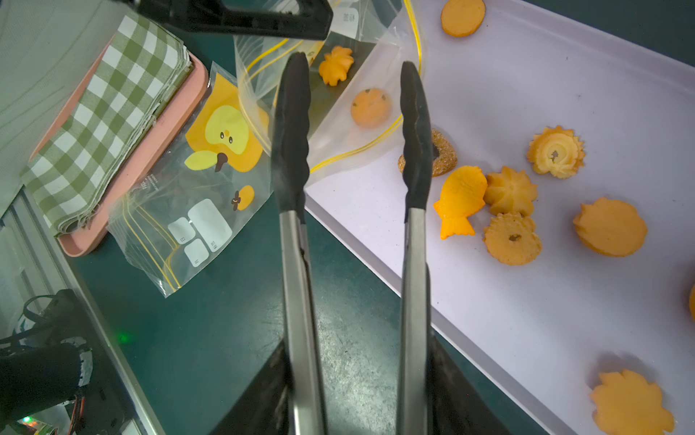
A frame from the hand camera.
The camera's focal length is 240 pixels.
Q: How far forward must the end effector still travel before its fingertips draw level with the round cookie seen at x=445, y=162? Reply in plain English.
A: Looks like 16.0 cm.
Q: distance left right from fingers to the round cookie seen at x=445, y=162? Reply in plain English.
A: Looks like 8.0 cm right.
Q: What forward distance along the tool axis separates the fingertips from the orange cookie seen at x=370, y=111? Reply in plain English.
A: Estimated 21.3 cm.
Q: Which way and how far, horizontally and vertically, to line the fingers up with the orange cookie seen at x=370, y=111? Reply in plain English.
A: Move 1.3 cm right and 6.2 cm up.
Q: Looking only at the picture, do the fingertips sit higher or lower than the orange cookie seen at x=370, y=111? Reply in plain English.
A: In the picture, the fingertips appear lower than the orange cookie seen at x=370, y=111.
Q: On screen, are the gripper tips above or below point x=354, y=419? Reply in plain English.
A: In the 2D image, the gripper tips are above point x=354, y=419.
